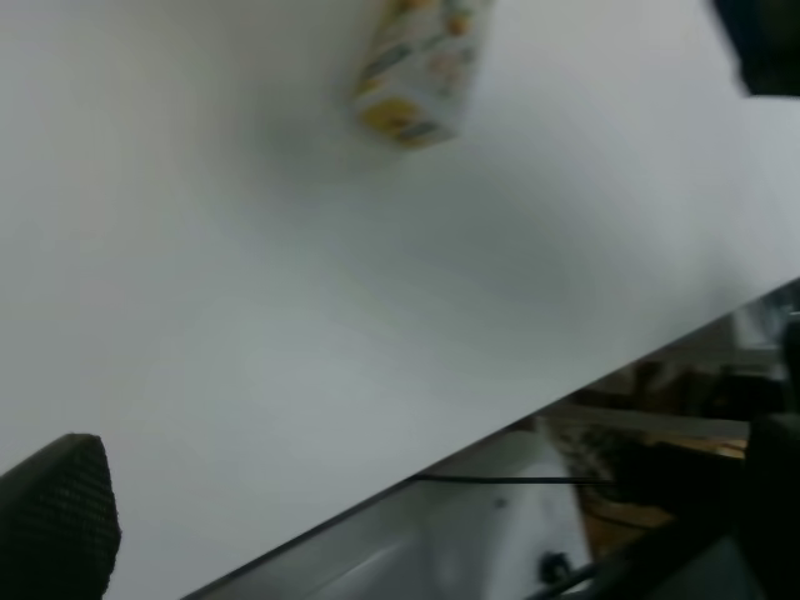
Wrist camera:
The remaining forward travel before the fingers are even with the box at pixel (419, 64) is 25.9 centimeters.
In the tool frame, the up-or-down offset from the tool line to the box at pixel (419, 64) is 3.4 centimeters up.
